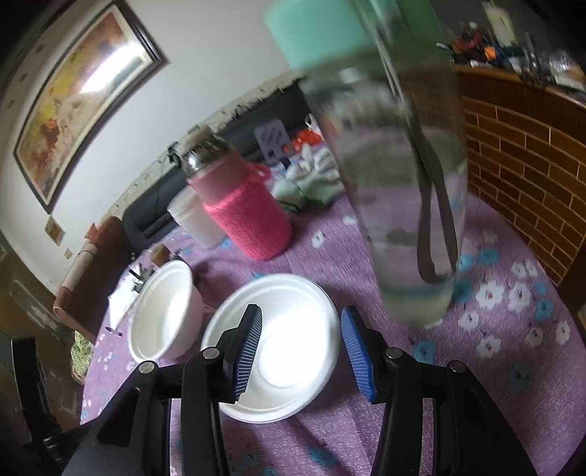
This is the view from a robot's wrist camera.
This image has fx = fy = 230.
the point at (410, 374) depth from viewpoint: 6.3 centimeters
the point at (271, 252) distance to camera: 28.3 centimeters
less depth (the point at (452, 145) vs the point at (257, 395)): the point at (452, 145)
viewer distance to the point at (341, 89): 5.2 centimeters
